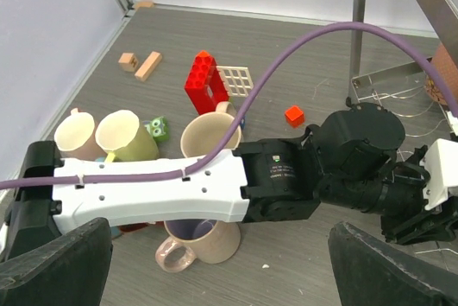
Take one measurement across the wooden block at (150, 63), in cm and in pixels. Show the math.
Physical size: about 7.7 cm
Opposite edges: (138, 79), (159, 53)
Size in the image = sqrt((159 - 138)^2 + (79 - 53)^2) = 33 px
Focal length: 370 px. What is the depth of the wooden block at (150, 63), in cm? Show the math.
Depth = focal length * physical size / size in the image = 370 * 7.7 / 33 = 86.3 cm
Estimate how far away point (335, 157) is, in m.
0.35
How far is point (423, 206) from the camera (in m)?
0.39
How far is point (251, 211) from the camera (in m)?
0.38
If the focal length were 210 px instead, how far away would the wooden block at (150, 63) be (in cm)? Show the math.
Depth = focal length * physical size / size in the image = 210 * 7.7 / 33 = 49.0 cm
